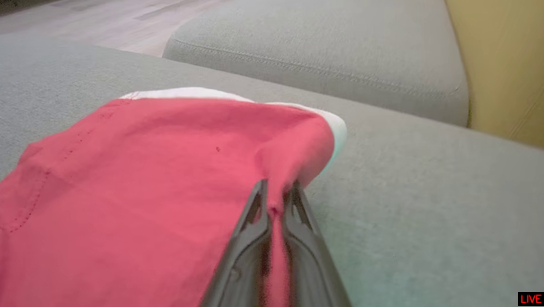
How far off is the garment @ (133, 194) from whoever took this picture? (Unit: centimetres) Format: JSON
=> {"result_cm": 12.2}
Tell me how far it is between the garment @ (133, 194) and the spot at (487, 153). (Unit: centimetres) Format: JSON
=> {"result_cm": 26.8}
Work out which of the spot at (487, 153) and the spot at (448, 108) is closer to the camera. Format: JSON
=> {"result": "spot at (487, 153)"}
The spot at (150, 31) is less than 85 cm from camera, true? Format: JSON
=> {"result": false}
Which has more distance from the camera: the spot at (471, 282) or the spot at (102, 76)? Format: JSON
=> {"result": "spot at (102, 76)"}
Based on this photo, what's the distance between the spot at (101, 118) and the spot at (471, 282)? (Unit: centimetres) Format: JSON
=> {"result_cm": 21.2}
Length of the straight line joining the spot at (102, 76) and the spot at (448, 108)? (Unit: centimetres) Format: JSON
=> {"result_cm": 46.1}
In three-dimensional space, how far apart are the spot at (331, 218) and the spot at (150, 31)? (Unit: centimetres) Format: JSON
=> {"result_cm": 169.8}
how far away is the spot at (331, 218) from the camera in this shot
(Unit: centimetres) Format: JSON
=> {"result_cm": 16.5}
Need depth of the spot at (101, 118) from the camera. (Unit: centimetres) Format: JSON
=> {"result_cm": 15.7}
